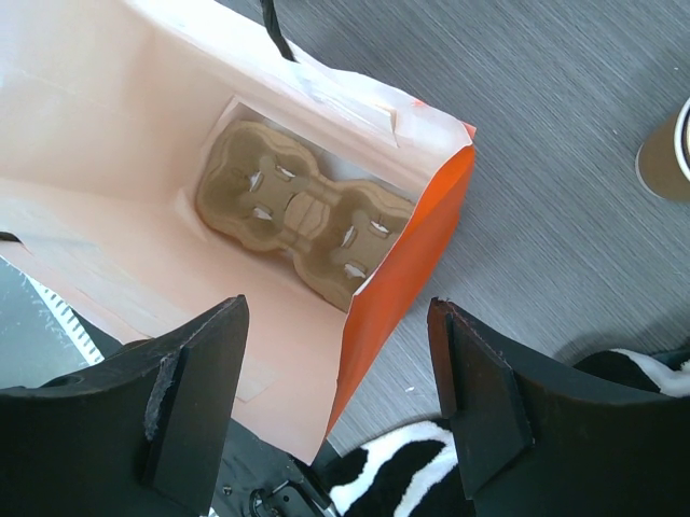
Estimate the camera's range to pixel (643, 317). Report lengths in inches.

13.6 inches, roughly.

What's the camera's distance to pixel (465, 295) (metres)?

The camera is 0.376 metres from pixel (465, 295).

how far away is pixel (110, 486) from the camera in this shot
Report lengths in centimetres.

6.9 centimetres from the camera.

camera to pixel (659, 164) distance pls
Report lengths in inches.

Depth: 11.6 inches.

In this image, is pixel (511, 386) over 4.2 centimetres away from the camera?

Yep.

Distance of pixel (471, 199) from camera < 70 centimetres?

Yep.

